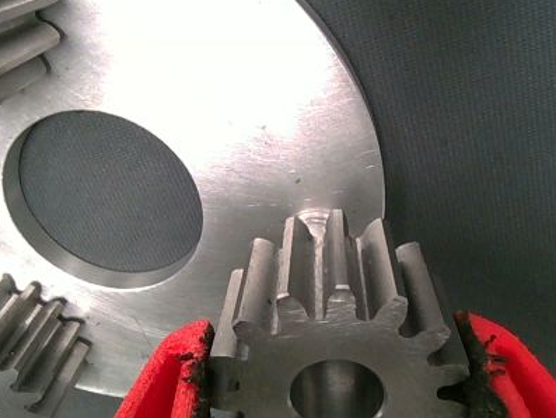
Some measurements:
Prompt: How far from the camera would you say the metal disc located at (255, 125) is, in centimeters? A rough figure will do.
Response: Seen from the camera, the metal disc located at (255, 125) lies at a depth of 11 centimeters.

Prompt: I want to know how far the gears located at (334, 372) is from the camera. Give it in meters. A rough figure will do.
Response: The gears located at (334, 372) appears at a camera distance of 0.09 meters.

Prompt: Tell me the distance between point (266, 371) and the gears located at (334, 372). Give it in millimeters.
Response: In the real scene, point (266, 371) and the gears located at (334, 372) are separated by 15 millimeters, point to point.

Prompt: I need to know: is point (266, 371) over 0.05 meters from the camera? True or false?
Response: True.

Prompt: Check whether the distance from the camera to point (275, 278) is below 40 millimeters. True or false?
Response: False.

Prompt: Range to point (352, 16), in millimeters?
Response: The distance between the lens and point (352, 16) is 99 millimeters.

